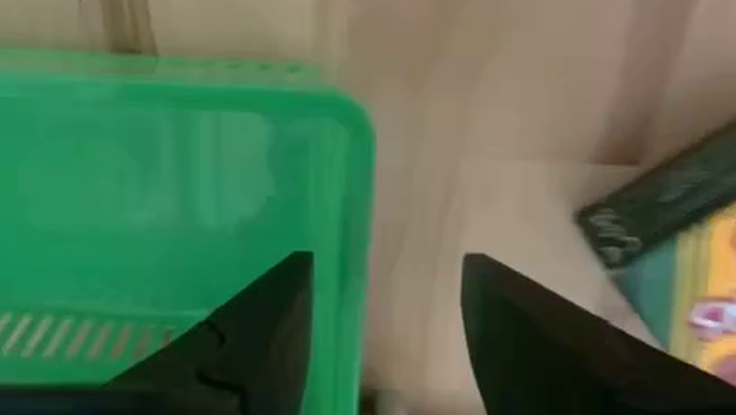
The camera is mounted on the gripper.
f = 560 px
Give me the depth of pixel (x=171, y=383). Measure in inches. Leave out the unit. 2.3
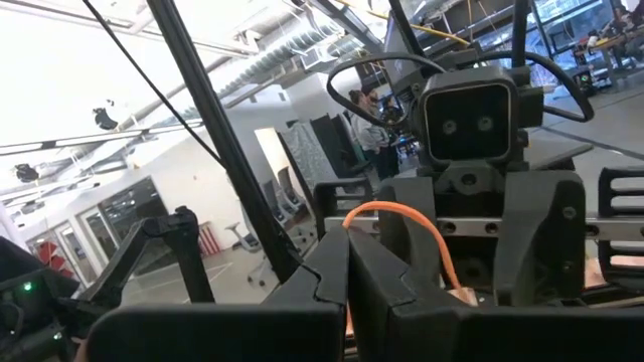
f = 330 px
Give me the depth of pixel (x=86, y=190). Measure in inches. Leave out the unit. 171.3
